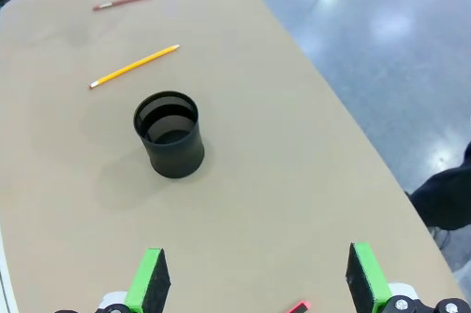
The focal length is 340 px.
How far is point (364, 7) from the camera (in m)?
2.166
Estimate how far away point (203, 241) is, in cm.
44.5
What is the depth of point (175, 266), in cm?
42.7
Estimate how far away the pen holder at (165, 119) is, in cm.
47.8
